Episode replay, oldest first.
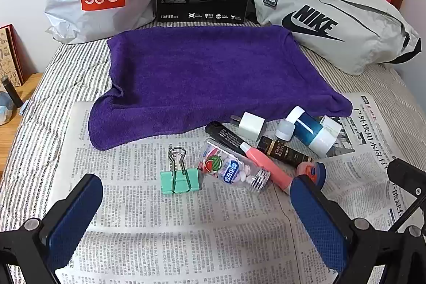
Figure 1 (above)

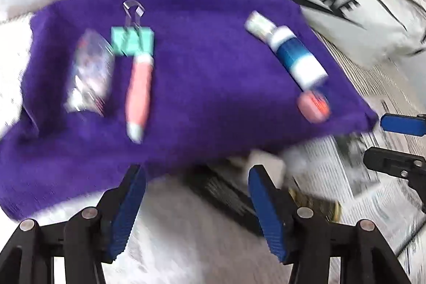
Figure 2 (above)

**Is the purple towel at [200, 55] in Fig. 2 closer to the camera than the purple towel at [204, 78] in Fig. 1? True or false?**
True.

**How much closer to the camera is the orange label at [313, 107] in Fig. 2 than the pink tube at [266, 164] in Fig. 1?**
3.9 cm.

